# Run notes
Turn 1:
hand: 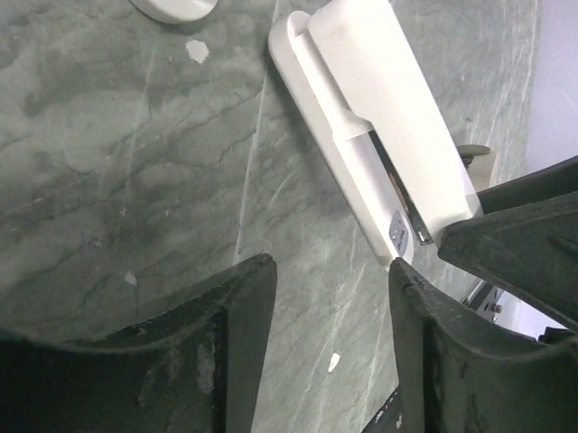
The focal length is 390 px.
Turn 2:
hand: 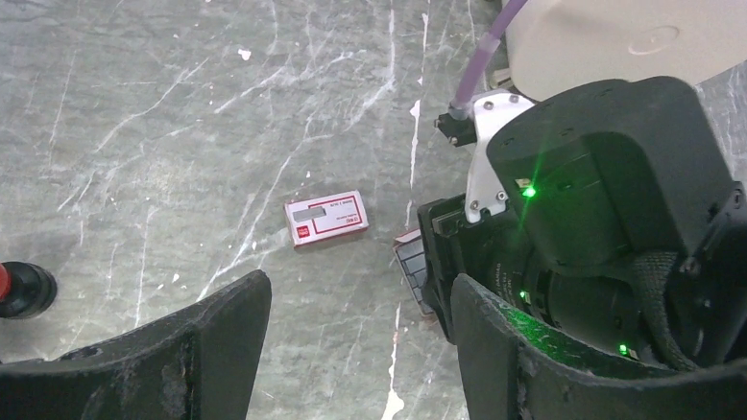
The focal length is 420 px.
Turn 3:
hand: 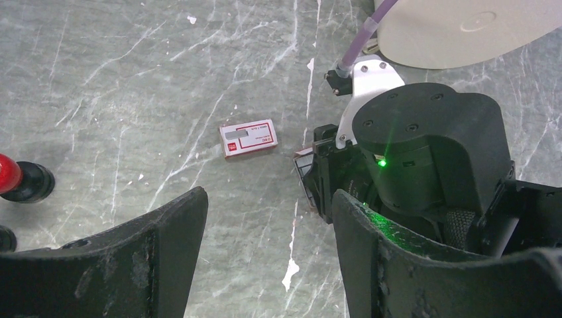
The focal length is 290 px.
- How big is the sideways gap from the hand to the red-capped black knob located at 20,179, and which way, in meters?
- left by 0.235 m
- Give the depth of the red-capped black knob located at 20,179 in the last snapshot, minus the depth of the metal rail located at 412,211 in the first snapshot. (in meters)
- 0.111 m
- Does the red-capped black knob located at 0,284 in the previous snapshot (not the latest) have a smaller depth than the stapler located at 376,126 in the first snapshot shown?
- no
